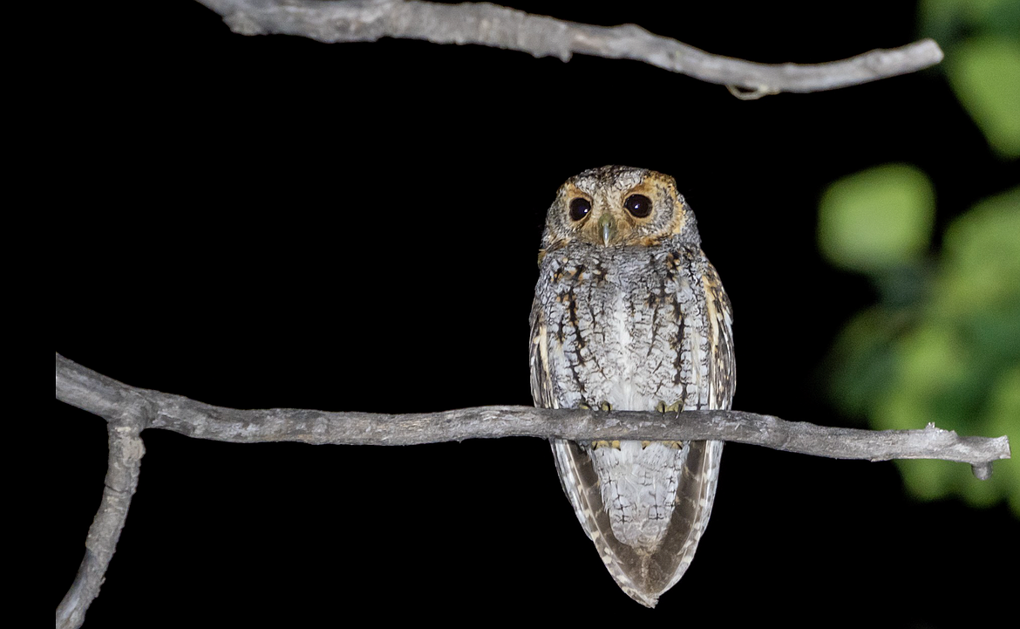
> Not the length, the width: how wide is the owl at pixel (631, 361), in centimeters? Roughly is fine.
Just about 8 cm.
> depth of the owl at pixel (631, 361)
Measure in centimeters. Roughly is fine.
The camera is 46 cm from the owl at pixel (631, 361).
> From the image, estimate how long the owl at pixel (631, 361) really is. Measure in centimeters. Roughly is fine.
17 cm.
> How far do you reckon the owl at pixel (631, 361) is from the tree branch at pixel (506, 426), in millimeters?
About 101 mm, straight-line.
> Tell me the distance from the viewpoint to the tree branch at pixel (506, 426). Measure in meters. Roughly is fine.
Roughly 0.38 m.
